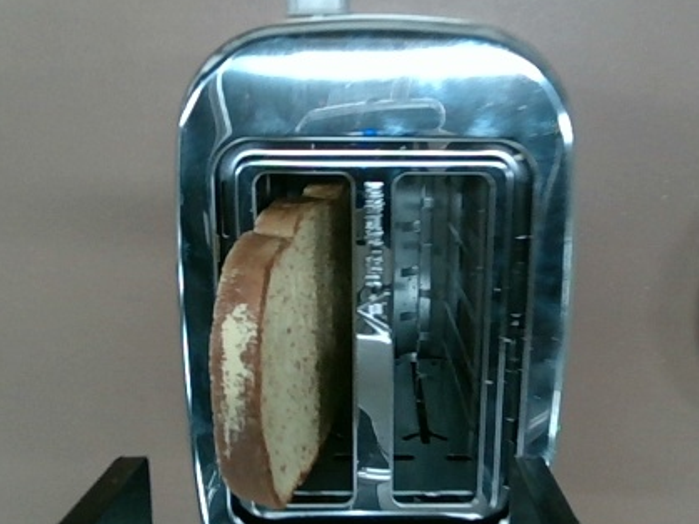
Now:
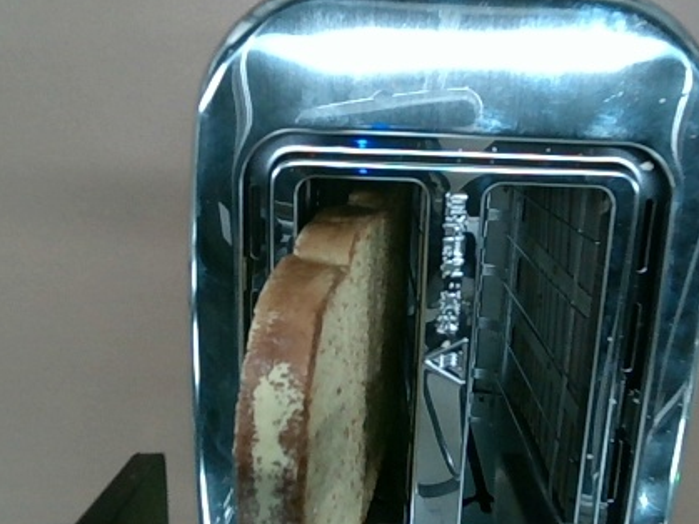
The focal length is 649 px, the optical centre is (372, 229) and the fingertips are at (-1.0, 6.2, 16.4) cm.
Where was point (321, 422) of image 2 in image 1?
[273, 349]
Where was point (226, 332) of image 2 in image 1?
[205, 293]
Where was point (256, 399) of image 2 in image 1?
[223, 330]
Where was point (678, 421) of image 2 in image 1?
[556, 352]
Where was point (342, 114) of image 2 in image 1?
[286, 125]
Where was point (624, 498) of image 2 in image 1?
[519, 414]
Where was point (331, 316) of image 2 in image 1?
[278, 272]
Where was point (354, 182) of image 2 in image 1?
[301, 177]
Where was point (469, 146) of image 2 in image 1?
[383, 146]
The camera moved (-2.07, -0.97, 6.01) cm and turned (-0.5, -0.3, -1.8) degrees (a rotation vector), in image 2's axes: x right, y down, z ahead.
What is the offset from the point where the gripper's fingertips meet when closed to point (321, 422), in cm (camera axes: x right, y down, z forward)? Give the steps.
Same point in image 1: (273, 349)
Lens distortion: small
With the camera's turn undone = (273, 349) rotated by (0.5, 0.3, 1.8) degrees = (273, 340)
Shift in y = 340 - 422 = -82 px
Pixels from centre = 340 - 229 = 111 px
Depth = (focal length * move down - pixels from centre * move ahead) / shift = (649 * (-0.97) - 111 * 6.01) / (-82) = (-629.53 - 667.11) / (-82) = -1296.64 / (-82) = 15.8 cm
Right of the camera = (x - centre x) * depth / focal length = (321 - 372) * 15.8 / 649 = -1.2 cm
Down from the camera = (y - centre y) * depth / focal length = (422 - 229) * 15.8 / 649 = 4.7 cm
Offset = (right, down, depth) - fingertips = (-1.2, 4.7, 15.8) - (-1.0, 6.2, 16.4) = (-0.2, -1.5, -0.6) cm
Is that point where the fingertips would close? maybe
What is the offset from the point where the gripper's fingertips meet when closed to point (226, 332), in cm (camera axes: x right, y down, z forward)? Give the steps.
Same point in image 1: (205, 293)
Lens distortion: small
With the camera's turn undone = (205, 293) rotated by (0.5, 0.3, 1.8) degrees = (207, 282)
Shift in y = 282 - 332 = -50 px
Pixels from centre = 282 - 229 = 53 px
Depth = (focal length * move down - pixels from centre * move ahead) / shift = (649 * (-0.97) - 53 * 6.01) / (-50) = (-629.53 - 318.53) / (-50) = -948.06 / (-50) = 19.0 cm
Right of the camera = (x - centre x) * depth / focal length = (226 - 372) * 19.0 / 649 = -4.3 cm
Down from the camera = (y - centre y) * depth / focal length = (332 - 229) * 19.0 / 649 = 3.0 cm
Offset = (right, down, depth) - fingertips = (-4.3, 3.0, 19.0) - (-1.0, 6.2, 16.4) = (-3.3, -3.2, 2.6) cm
Is that point where the fingertips would close? no
